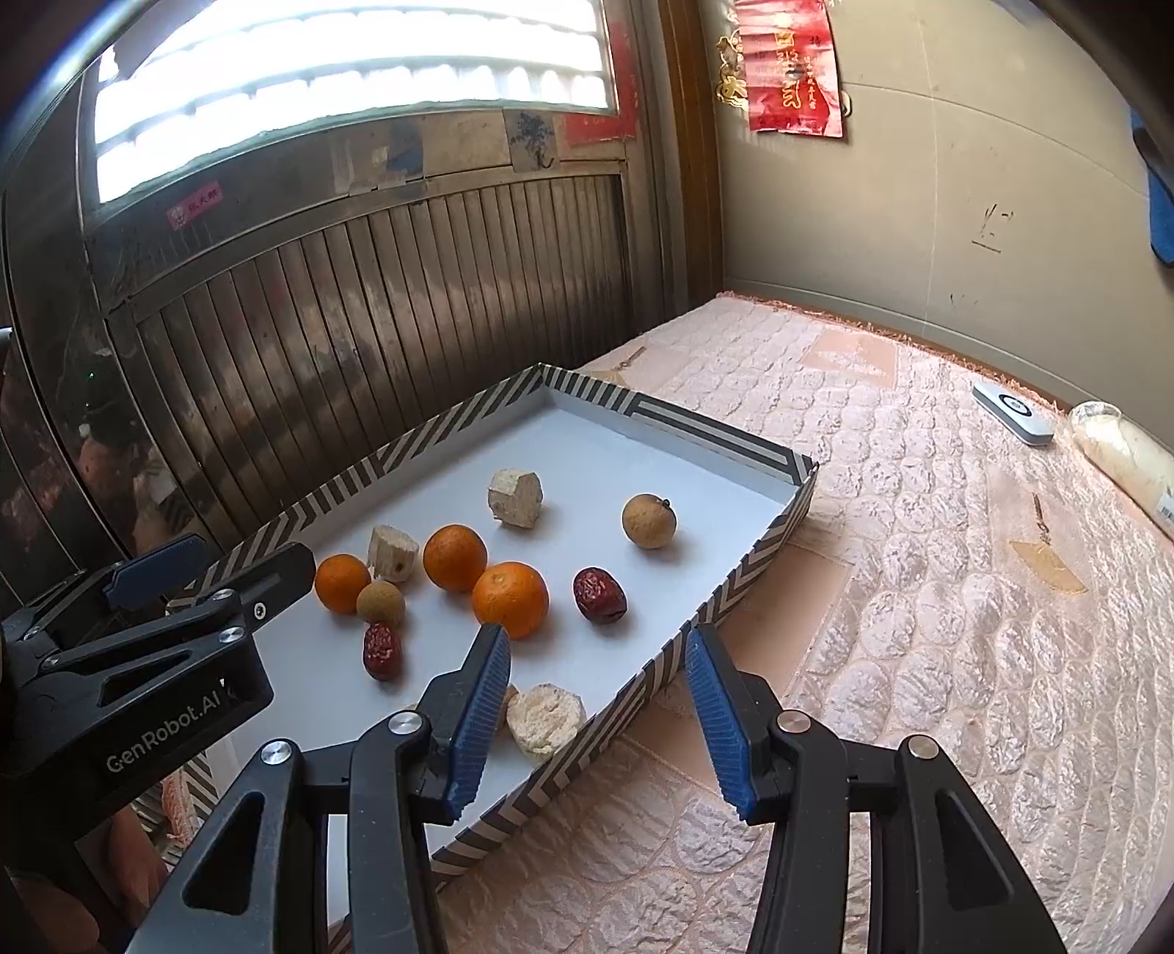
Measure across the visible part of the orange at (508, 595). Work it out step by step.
Real size ~ 3.3 cm
Opposite edges: (478, 580), (545, 615)
Apparent size = sqrt((545 - 478)**2 + (615 - 580)**2) = 76 px
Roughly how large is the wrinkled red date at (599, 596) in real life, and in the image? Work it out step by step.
Real size ~ 2.6 cm
Opposite edges: (585, 569), (612, 622)
Apparent size = sqrt((612 - 585)**2 + (622 - 569)**2) = 59 px
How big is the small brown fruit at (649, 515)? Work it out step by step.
Real size ~ 2.6 cm
Opposite edges: (649, 494), (649, 548)
Apparent size = 548 - 494 = 54 px
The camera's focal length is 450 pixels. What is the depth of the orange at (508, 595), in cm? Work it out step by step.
Distance = focal length * real size / apparent size = 450 * 3.3 / 76 = 19.5 cm
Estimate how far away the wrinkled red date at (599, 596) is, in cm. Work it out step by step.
Distance = focal length * real size / apparent size = 450 * 2.6 / 59 = 19.8 cm
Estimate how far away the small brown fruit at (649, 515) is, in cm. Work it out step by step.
Distance = focal length * real size / apparent size = 450 * 2.6 / 54 = 21.7 cm
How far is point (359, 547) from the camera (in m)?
0.253
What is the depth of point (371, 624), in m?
0.199
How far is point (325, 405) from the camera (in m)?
0.340
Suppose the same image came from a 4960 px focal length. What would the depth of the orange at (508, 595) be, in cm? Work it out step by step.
Distance = focal length * real size / apparent size = 4960 * 3.3 / 76 = 215.4 cm
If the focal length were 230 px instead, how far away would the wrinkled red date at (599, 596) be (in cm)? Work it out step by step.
Distance = focal length * real size / apparent size = 230 * 2.6 / 59 = 10.1 cm
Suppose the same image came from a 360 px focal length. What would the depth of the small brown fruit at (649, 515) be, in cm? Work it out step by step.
Distance = focal length * real size / apparent size = 360 * 2.6 / 54 = 17.3 cm
